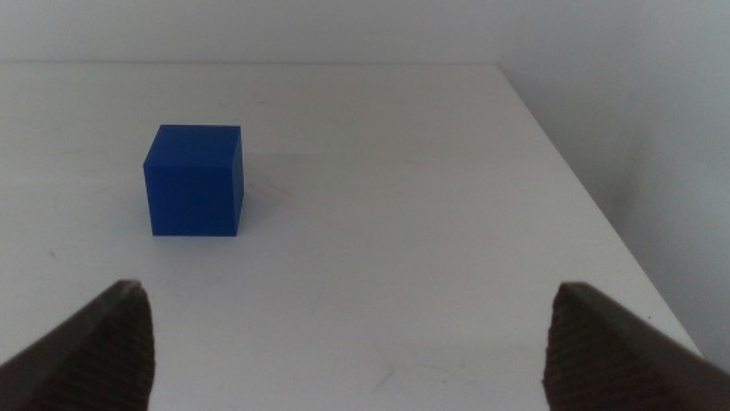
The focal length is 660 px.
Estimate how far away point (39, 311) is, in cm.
34.7
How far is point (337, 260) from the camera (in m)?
0.39
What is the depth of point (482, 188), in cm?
46.6
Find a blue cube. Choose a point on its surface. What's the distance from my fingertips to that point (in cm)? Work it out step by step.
Where the fingertips would meet: pixel (356, 323), depth ≈ 11.9 cm
Blue cube: pixel (192, 166), depth ≈ 38.2 cm
Ahead = object depth - fingertip depth = 38.2 - 11.9 = 26.3 cm
Right of the fingertips ≈ -8.1 cm
Down from the fingertips ≈ -2.1 cm
Distance = √(ahead² + right² + down²) = √(26.3² + (-8.1)² + (-2.1)²) = 27.6 cm
